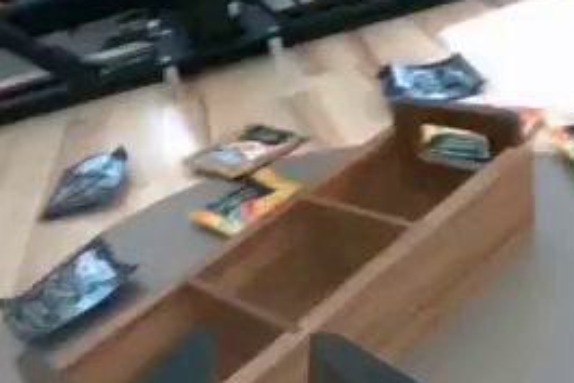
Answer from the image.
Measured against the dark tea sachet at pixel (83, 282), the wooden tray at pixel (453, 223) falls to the right in the image.
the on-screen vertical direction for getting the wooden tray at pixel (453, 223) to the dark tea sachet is down
